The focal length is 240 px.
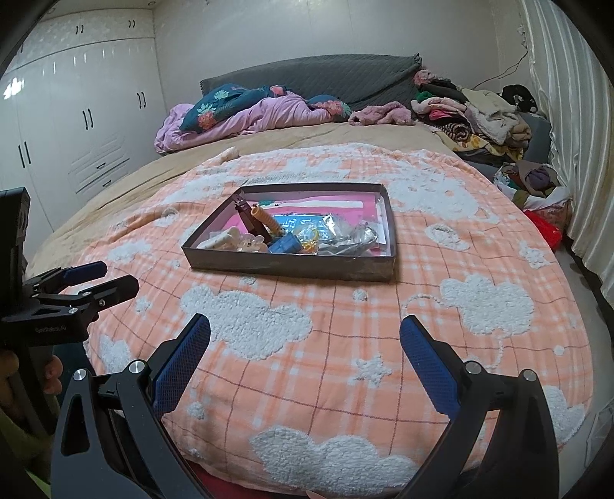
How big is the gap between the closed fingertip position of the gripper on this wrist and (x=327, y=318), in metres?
0.135

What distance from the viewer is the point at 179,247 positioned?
39.5cm

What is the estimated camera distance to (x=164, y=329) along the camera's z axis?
25.7 centimetres

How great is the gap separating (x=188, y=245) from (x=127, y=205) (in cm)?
61.4

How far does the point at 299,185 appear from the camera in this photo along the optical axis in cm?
46.9

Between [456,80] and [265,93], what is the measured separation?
169.9 cm

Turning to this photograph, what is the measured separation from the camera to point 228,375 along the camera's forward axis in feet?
0.685

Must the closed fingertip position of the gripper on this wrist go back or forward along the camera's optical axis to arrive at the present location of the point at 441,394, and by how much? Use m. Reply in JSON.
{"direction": "back", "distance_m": 0.065}

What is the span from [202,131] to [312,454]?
1807 mm

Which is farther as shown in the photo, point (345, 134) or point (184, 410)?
point (345, 134)

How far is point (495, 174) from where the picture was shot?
44.10 inches

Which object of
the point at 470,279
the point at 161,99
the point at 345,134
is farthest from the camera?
the point at 161,99

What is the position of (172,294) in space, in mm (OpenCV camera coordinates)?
(-194, 61, 302)

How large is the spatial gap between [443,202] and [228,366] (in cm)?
47.9

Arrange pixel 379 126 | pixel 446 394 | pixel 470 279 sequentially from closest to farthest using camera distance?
pixel 446 394
pixel 470 279
pixel 379 126

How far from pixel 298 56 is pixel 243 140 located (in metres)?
1.330

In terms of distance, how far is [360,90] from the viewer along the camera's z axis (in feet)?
5.399

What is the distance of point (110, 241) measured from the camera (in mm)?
462

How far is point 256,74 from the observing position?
5.783ft

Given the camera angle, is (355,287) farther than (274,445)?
Yes

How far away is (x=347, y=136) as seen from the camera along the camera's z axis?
1012mm

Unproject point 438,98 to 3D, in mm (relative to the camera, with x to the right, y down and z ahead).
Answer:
(927, -1073, 1183)

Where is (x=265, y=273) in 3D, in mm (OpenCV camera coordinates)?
(-53, 29, 315)

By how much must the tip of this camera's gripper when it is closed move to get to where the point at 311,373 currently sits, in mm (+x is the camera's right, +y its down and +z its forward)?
(6, 79, 76)

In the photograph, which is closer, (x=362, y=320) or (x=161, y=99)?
(x=362, y=320)

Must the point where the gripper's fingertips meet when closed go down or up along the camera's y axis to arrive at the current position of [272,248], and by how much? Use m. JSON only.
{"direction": "up", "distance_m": 0.041}

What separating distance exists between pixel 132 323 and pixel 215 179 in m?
0.530
